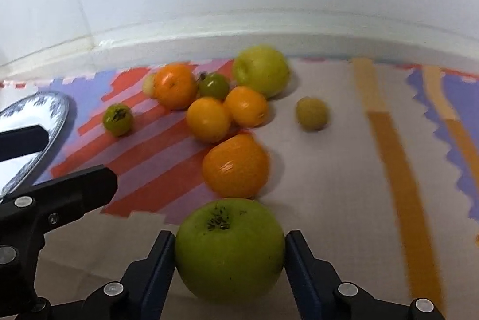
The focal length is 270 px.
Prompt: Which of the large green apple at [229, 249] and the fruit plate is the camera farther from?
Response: fruit plate

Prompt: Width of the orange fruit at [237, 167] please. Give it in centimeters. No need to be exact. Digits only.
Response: 4

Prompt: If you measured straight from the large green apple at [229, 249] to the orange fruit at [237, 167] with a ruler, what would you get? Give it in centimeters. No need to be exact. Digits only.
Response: 6

